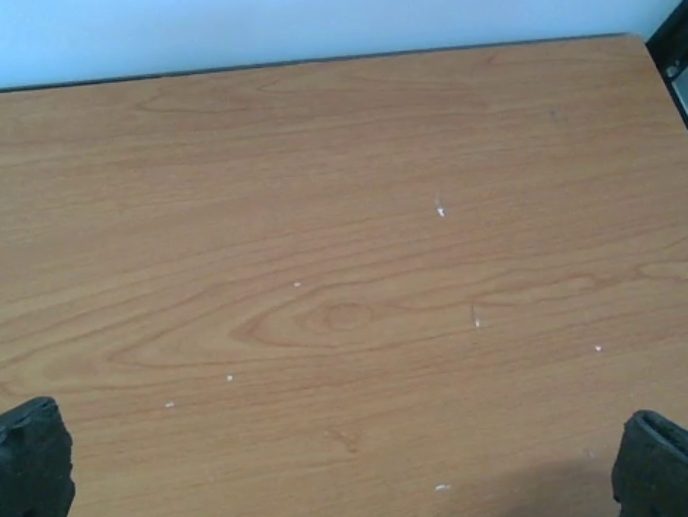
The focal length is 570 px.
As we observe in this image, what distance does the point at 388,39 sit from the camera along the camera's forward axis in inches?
16.52

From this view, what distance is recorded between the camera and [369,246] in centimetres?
36.7

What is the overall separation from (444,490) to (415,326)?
93 millimetres

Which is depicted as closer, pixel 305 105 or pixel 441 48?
pixel 305 105

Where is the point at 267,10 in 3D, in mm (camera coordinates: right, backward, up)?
(-51, -370, 165)

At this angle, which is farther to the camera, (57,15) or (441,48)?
(441,48)

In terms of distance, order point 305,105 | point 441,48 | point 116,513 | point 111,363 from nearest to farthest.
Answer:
point 116,513, point 111,363, point 305,105, point 441,48

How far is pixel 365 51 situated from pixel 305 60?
4.6 centimetres

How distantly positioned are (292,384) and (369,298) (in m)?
0.070

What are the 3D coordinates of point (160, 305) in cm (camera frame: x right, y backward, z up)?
(-11.0, -33.9, -2.8)

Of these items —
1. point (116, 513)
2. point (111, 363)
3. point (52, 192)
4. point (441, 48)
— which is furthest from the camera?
point (441, 48)

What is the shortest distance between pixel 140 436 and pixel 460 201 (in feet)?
0.805

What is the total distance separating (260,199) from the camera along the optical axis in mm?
371

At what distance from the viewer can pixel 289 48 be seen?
40.9 cm

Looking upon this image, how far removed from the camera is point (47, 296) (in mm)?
333

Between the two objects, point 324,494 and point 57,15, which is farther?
point 57,15

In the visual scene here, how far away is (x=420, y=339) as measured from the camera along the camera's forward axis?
349mm

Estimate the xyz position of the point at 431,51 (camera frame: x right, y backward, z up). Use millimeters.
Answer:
(67, -429, 159)

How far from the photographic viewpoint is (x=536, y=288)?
36.8 cm

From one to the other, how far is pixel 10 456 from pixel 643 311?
377mm

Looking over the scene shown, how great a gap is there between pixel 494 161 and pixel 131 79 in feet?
0.874

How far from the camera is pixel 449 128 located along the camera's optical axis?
406 mm

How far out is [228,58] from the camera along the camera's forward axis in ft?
1.334
